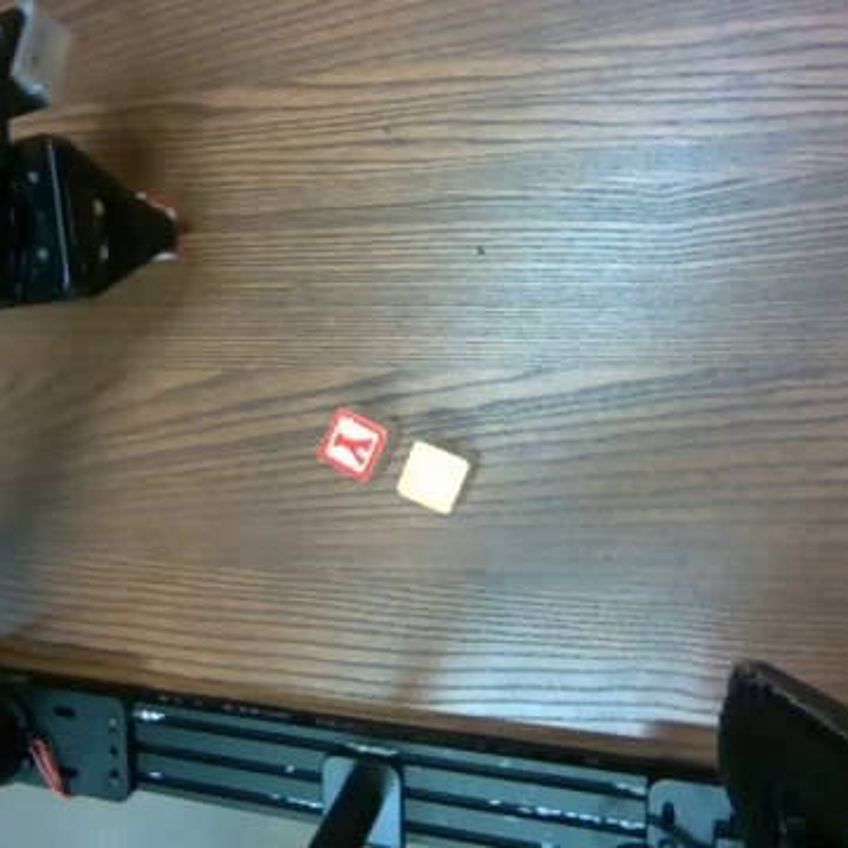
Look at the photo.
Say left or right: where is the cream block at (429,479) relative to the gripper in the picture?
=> right
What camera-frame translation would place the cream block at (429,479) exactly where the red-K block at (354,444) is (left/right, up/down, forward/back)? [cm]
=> 3.8 left, then 1.8 up, then 1.4 forward
